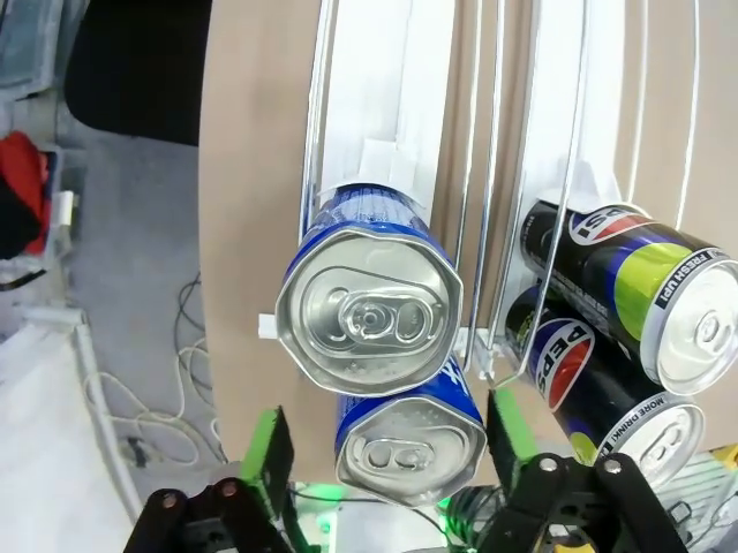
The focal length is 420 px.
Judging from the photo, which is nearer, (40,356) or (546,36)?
(546,36)

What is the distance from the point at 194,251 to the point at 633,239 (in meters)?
1.21

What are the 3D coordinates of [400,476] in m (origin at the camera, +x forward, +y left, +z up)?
(0.135, -0.008, -0.062)

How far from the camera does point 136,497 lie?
1.48m

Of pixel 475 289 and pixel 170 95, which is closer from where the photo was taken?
pixel 475 289

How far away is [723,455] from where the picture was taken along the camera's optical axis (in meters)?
0.49

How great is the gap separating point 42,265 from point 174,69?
0.85 metres

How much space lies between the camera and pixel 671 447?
13.6 centimetres

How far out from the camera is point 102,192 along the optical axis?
1.07 metres

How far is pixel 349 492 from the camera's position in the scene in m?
0.48

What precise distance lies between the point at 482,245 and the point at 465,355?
76mm

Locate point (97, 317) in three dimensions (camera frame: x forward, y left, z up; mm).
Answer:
(1211, 961, -67)

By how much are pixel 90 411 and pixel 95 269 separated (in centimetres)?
56.4

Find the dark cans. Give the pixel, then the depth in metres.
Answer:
(640,294), 0.127 metres

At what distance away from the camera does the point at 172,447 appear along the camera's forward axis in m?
1.41

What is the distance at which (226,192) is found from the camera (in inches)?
9.17

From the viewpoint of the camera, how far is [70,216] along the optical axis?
3.279 feet

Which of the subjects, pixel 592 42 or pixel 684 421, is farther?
pixel 592 42
